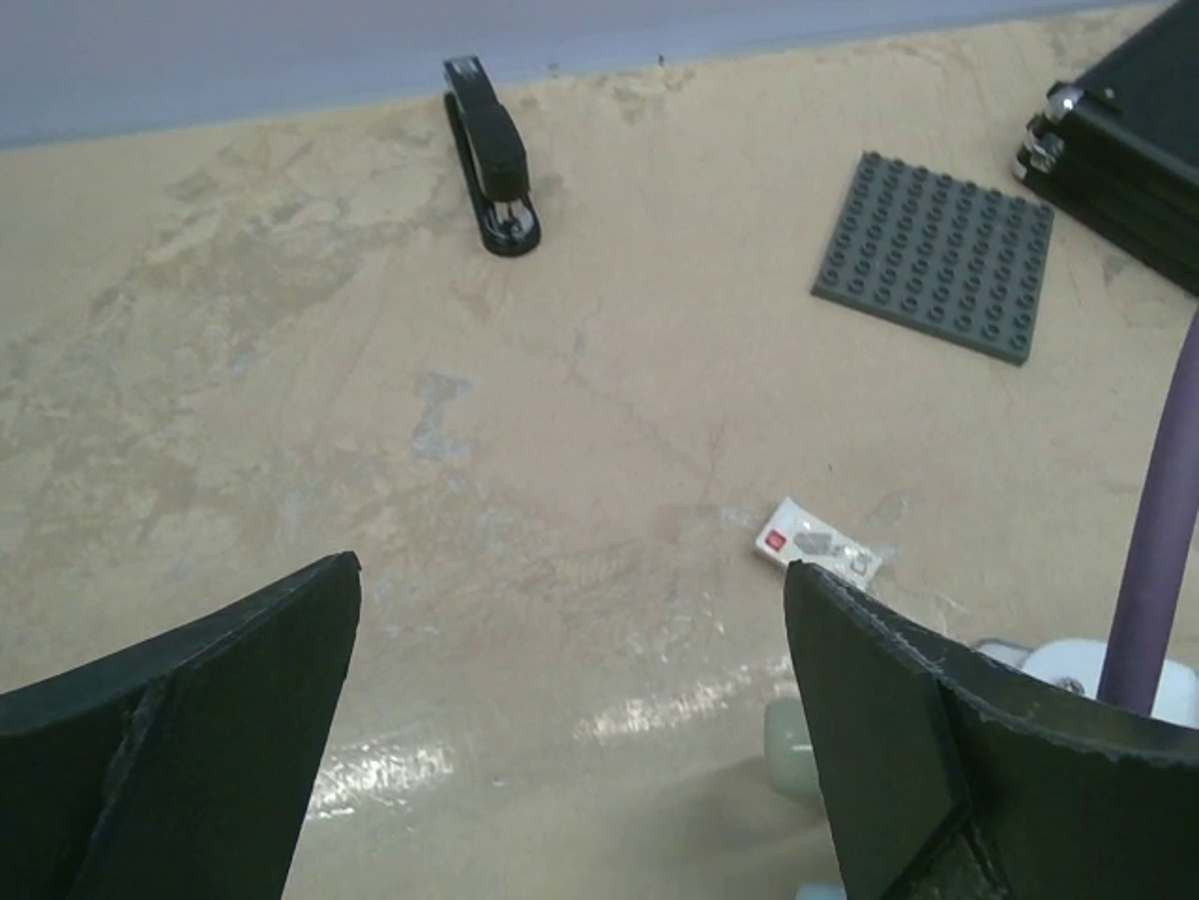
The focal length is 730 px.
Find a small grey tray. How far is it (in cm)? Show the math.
Position in the image: (933, 254)
Endpoints: (840, 219), (1040, 288)
Span in pixels = √((1040 − 840)² + (288 − 219)²) = 212 px
Real span ≈ 12.4 cm
Distance = focal length × real span ÷ span in pixels = 730 × 12.4 ÷ 212 = 42.7 cm
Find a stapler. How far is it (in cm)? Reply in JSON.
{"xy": [489, 141], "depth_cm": 40.7}
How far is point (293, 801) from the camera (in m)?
0.12
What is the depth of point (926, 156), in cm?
49.7
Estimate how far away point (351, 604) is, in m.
0.14
